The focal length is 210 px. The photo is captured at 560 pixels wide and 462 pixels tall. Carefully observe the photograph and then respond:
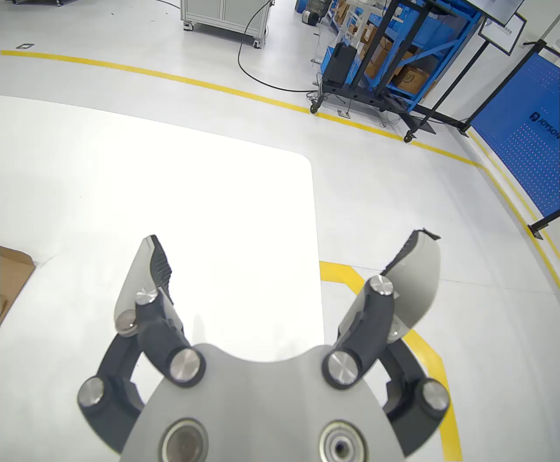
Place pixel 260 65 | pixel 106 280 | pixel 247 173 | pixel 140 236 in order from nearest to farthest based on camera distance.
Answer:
pixel 106 280 → pixel 140 236 → pixel 247 173 → pixel 260 65

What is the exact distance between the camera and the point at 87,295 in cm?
23.3

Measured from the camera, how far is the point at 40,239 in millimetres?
250

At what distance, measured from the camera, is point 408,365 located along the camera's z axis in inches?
2.95

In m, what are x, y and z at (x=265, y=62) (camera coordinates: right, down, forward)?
(-0.008, -1.847, 2.279)

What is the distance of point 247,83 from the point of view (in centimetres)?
190.2

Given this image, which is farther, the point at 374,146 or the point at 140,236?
the point at 374,146

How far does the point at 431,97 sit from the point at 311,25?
323.2cm

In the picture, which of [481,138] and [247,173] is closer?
[247,173]

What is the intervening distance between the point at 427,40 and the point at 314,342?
10.208ft

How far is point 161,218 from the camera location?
30.0 centimetres

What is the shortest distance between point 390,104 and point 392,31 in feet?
2.753

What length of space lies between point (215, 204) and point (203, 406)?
29.7 centimetres

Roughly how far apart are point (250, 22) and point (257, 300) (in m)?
3.185

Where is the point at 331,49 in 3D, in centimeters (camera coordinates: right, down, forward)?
(72.1, -192.7, 214.8)

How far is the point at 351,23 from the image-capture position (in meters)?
2.170

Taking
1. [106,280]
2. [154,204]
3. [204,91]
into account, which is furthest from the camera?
[204,91]

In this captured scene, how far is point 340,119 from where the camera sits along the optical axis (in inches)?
74.67

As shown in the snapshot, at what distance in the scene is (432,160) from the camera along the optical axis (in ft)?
6.210

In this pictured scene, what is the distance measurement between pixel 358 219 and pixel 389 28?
2.319 metres

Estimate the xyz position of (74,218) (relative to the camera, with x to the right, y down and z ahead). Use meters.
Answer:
(-0.255, -0.009, 0.273)

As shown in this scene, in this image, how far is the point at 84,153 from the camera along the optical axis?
12.88 inches
